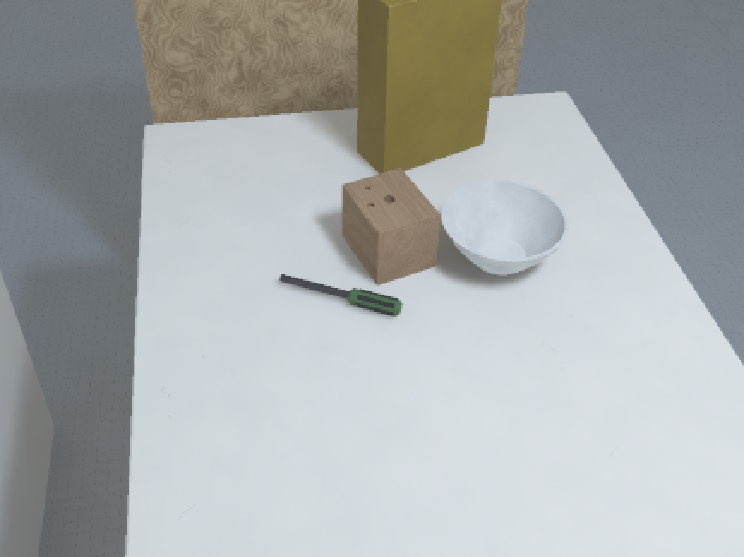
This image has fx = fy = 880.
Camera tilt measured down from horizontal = 44 degrees
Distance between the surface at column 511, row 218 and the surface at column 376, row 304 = 7.8 inches
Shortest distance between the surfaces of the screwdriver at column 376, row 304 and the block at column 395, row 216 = 0.9 inches
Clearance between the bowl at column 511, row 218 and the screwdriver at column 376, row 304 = 3.2 inches
